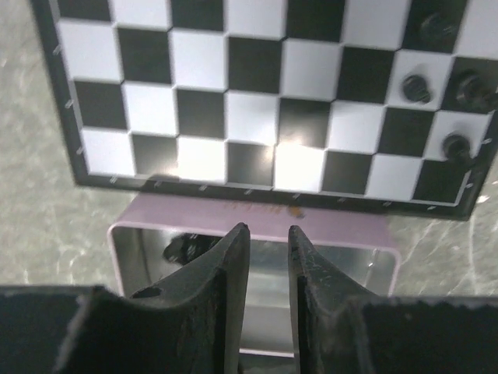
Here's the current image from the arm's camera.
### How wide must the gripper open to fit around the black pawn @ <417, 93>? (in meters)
Close to 0.015m.

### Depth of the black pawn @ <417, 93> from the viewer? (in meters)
Close to 0.194m.

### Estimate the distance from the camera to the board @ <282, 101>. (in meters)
Roughly 0.203m from the viewpoint.

